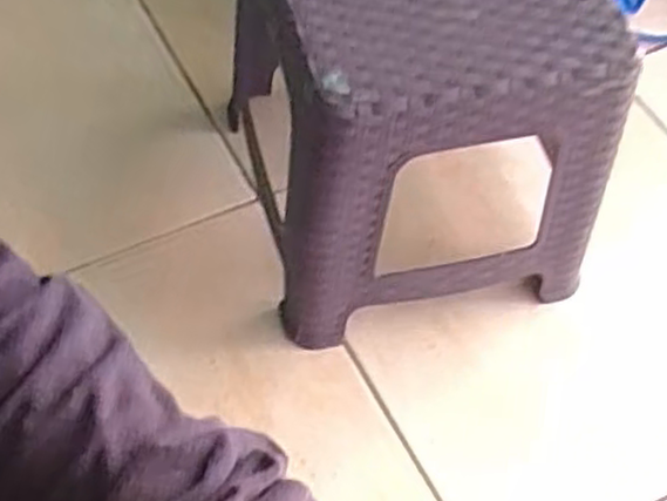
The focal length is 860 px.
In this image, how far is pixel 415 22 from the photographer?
1.966 feet

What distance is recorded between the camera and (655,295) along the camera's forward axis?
40.28 inches

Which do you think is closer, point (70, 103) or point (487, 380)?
point (487, 380)

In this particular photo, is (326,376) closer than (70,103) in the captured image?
Yes

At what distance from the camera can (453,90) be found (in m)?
0.555

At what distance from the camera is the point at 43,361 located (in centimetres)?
26.4

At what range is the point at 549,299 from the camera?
76.3cm

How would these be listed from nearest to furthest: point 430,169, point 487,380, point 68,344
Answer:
point 68,344, point 487,380, point 430,169

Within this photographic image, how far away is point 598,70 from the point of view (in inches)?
22.62

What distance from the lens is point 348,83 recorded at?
1.805 ft

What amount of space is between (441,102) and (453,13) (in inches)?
3.67

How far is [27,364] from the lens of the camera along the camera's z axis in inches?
10.34

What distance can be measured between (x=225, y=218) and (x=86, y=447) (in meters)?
0.569

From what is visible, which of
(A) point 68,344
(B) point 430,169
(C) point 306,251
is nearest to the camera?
(A) point 68,344

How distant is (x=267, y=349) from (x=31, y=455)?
0.474 meters

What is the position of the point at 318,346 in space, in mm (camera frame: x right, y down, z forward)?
(-13, 82, 723)

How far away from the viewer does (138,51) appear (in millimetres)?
975

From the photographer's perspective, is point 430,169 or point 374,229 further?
point 430,169

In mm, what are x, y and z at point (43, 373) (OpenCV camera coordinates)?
(-90, 38, 262)

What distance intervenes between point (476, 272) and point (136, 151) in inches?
15.06

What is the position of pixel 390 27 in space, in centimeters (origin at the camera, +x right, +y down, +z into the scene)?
(3.8, -14.9, 59.8)

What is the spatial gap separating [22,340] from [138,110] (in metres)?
0.642

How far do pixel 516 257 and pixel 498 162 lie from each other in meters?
0.205
